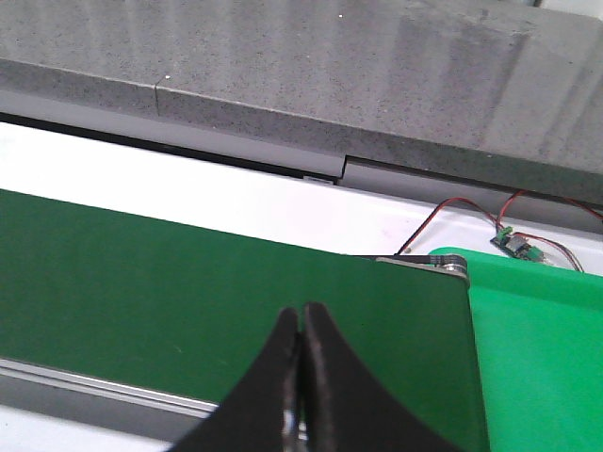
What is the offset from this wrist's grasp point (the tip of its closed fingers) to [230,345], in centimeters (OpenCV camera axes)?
(-5.0, 5.7, 20.3)

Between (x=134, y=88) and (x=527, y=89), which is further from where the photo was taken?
(x=527, y=89)

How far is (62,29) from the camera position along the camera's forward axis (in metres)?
0.61

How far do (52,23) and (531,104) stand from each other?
0.64 metres

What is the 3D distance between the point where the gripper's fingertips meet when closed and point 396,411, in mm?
49

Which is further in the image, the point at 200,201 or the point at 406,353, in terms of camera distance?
the point at 200,201

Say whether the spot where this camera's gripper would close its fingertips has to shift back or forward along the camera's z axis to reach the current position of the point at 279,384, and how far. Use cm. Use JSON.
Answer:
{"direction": "back", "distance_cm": 4.0}

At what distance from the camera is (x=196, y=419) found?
0.30m

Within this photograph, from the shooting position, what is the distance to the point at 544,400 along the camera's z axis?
1.258 ft

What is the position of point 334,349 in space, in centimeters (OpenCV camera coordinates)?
(0.7, 2.6, 8.8)

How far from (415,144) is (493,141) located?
8.8 centimetres

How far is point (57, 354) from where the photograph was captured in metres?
0.30

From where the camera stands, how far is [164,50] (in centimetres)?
60.5

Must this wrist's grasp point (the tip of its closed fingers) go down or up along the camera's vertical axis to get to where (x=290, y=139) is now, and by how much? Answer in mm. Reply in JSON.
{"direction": "up", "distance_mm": 119}

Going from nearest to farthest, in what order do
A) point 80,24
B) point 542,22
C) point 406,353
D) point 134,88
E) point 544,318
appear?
point 406,353
point 544,318
point 134,88
point 80,24
point 542,22

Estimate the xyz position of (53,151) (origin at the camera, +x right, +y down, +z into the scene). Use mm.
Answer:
(-299, -78, 571)

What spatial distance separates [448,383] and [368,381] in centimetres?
26.8

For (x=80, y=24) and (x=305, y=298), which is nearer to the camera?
(x=305, y=298)

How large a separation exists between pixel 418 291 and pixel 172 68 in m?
0.40

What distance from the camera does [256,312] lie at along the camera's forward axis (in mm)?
342

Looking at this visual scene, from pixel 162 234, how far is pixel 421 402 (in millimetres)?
236

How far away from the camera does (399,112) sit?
550 mm

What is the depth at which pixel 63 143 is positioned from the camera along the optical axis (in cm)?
58.5

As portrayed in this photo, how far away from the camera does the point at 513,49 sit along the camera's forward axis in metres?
0.76

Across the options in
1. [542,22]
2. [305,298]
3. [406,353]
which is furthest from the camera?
[542,22]

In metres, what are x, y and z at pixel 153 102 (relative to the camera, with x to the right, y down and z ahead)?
(-0.167, -0.130, 0.537)

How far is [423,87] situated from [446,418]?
0.44m
